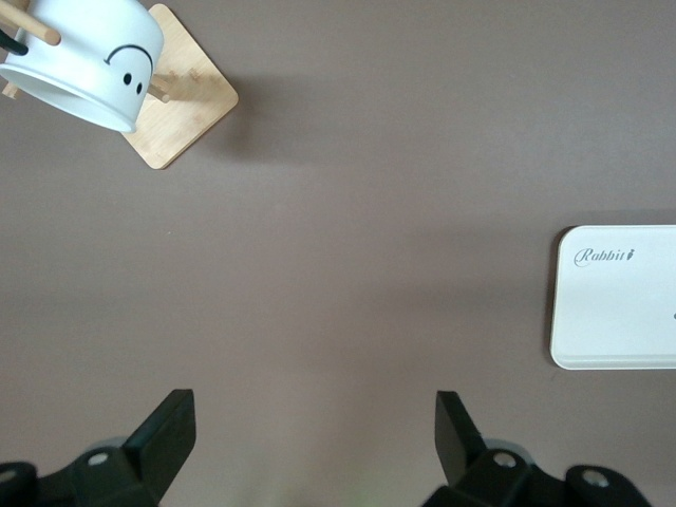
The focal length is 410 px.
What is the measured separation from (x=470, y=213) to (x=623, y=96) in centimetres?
26.1

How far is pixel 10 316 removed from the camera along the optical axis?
623 mm

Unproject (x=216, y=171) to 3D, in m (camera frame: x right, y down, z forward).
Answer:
(-0.179, -0.124, 0.584)

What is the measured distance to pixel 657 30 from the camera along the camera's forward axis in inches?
21.57

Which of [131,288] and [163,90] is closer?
[163,90]

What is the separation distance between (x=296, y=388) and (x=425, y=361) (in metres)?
0.204

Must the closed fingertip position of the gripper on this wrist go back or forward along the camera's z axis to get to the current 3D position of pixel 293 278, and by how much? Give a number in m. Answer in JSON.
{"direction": "forward", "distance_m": 0.445}

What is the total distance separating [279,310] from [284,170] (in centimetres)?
20.6

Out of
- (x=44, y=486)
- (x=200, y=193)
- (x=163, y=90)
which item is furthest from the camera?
(x=200, y=193)

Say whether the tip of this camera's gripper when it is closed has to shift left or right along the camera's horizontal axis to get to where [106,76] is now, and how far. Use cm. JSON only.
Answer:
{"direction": "left", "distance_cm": 16.1}

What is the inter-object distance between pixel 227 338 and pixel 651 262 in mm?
642

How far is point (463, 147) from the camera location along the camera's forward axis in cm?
57.6

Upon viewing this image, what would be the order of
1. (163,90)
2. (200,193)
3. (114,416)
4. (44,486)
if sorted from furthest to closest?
1. (114,416)
2. (200,193)
3. (163,90)
4. (44,486)

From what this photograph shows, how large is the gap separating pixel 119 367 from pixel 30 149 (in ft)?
1.133

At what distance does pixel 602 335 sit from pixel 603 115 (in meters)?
0.322

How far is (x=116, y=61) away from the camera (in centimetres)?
29.8

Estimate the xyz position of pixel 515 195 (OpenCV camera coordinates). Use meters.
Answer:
(0.251, -0.089, 0.587)

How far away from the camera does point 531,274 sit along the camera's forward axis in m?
0.606

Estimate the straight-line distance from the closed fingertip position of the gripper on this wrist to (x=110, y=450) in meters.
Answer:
0.077

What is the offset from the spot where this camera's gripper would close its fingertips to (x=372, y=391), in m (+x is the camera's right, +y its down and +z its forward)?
(0.059, 0.146, 0.475)

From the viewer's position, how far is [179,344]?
0.629m

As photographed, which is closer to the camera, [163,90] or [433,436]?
[163,90]

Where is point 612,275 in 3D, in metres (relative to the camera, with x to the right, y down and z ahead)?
(0.401, 0.025, 0.601)

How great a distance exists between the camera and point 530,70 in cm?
55.7

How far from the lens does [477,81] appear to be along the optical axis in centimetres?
56.1

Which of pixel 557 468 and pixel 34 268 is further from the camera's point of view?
pixel 557 468

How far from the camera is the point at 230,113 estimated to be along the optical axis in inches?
22.45
